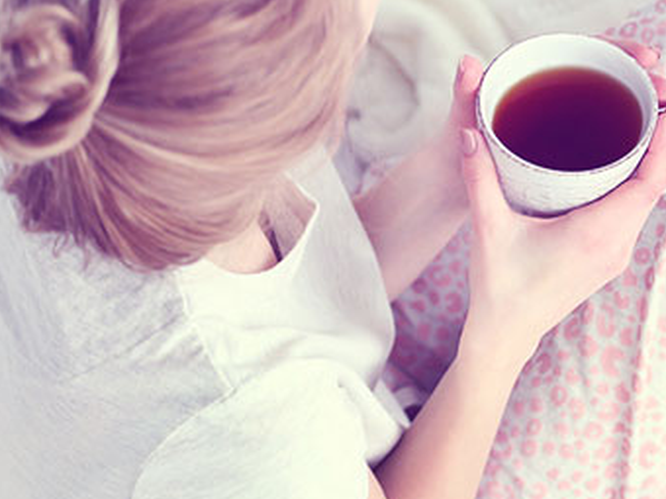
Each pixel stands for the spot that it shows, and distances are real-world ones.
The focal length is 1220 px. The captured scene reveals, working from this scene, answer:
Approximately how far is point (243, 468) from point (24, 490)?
17 cm

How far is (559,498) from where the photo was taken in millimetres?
799

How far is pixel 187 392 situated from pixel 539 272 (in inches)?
8.6

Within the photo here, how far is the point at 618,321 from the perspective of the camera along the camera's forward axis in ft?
2.59

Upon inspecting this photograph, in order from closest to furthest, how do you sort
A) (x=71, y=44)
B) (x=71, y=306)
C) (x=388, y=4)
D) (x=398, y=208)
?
1. (x=71, y=44)
2. (x=71, y=306)
3. (x=398, y=208)
4. (x=388, y=4)

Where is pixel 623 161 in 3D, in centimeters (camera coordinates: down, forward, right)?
(-5, 64, 16)

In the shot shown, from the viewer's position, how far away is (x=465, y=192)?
0.86 meters

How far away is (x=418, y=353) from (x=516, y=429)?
0.16 m

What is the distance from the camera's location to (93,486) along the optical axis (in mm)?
667

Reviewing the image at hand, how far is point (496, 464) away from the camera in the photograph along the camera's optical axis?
0.82 metres

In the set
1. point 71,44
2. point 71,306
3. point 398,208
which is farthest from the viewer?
point 398,208

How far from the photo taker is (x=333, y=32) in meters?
0.56

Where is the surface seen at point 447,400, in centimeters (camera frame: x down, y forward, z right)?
(9, 74, 7)

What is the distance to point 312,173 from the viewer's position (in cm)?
80

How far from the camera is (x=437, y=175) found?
2.85 feet

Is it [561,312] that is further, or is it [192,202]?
[561,312]

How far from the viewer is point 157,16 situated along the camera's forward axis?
0.51m

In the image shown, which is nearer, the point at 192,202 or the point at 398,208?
the point at 192,202

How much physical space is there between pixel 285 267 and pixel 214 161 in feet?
0.51

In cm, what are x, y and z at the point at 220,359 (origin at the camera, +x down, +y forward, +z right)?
(5, 61, -5)

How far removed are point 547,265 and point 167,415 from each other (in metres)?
0.23

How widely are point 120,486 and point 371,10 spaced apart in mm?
287
